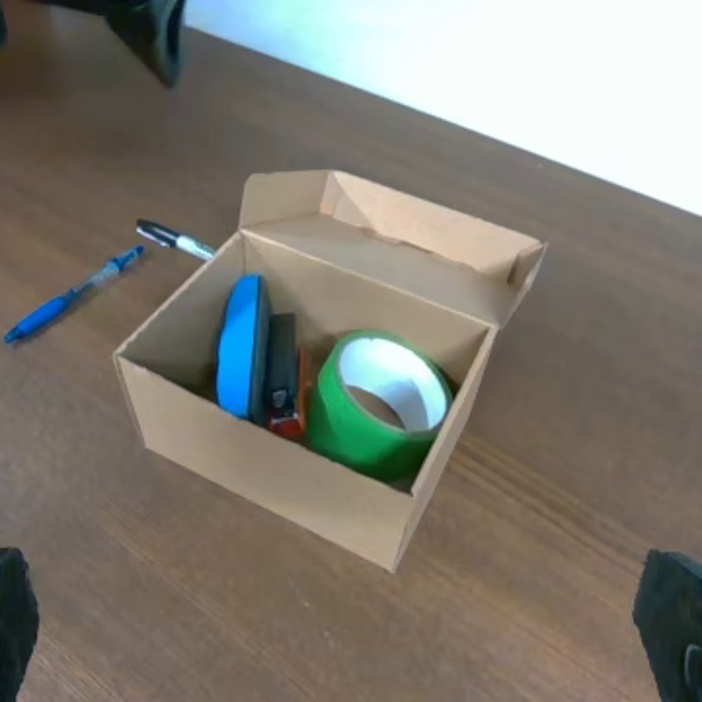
Input: what's the side-to-side gap from the fingers to the green tape roll at <375, 367>
Tell me briefly.
Output: About 2.1 cm to the right, I think.
Input: Compared with the jaws, is the blue magnetic whiteboard duster at <244, 330> on the left or the right? Tell me briefly.
Output: Left, that's it.
Input: How far must the jaws travel forward to reach the level of the green tape roll at <375, 367>? Tell me briefly.
Output: About 32.3 cm.
Input: how far do I still have to push forward to be even with the blue magnetic whiteboard duster at <244, 330>
Tell me briefly.
Output: 30.8 cm more.
